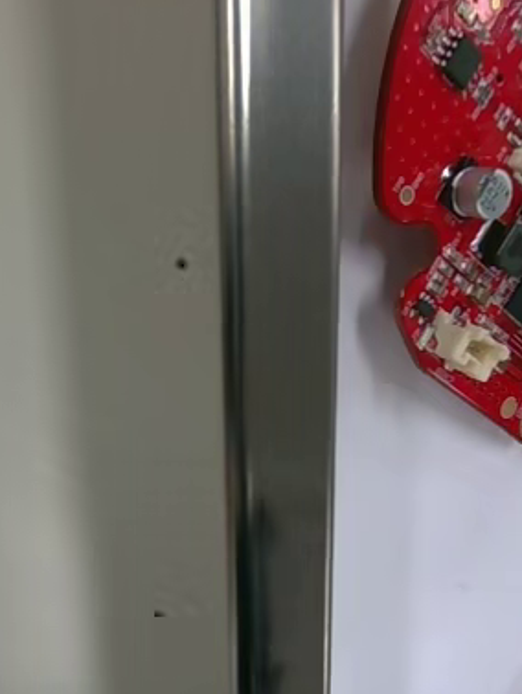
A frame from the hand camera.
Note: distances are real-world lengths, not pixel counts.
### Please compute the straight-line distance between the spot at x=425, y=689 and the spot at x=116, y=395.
The Euclidean distance from the spot at x=425, y=689 to the spot at x=116, y=395 measures 9.4cm.

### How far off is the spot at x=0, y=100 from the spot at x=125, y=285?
Taking depth into account, the spot at x=125, y=285 and the spot at x=0, y=100 are 3.1cm apart.

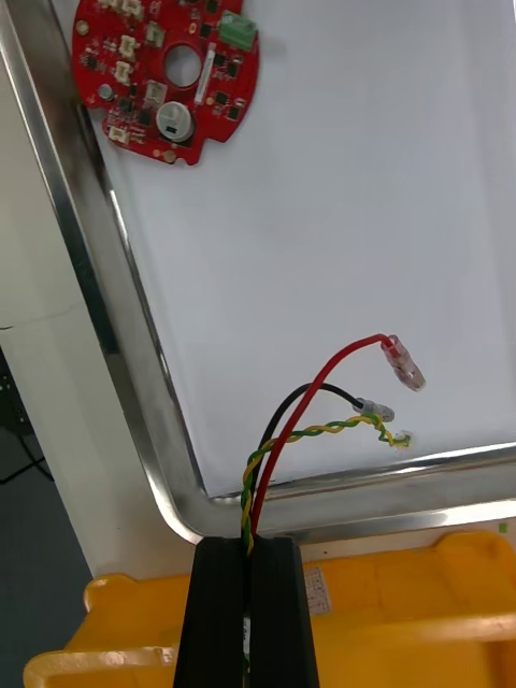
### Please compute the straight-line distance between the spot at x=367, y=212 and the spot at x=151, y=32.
The Euclidean distance from the spot at x=367, y=212 to the spot at x=151, y=32 measures 13.5cm.

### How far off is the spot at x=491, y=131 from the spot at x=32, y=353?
Taking depth into account, the spot at x=32, y=353 and the spot at x=491, y=131 are 28.4cm apart.

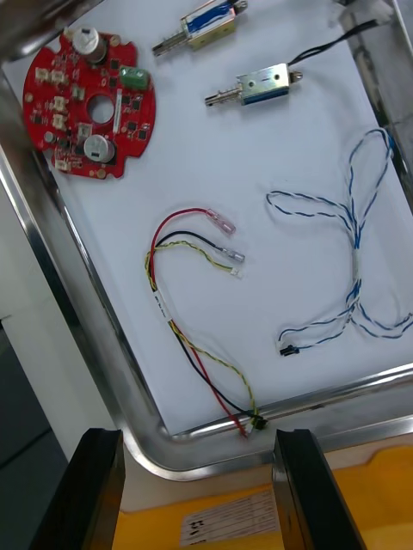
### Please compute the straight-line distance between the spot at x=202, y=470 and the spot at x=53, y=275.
The Euclidean distance from the spot at x=202, y=470 to the spot at x=53, y=275 measures 16.9cm.

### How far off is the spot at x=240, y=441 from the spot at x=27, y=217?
Taking depth into account, the spot at x=27, y=217 and the spot at x=240, y=441 are 21.2cm apart.

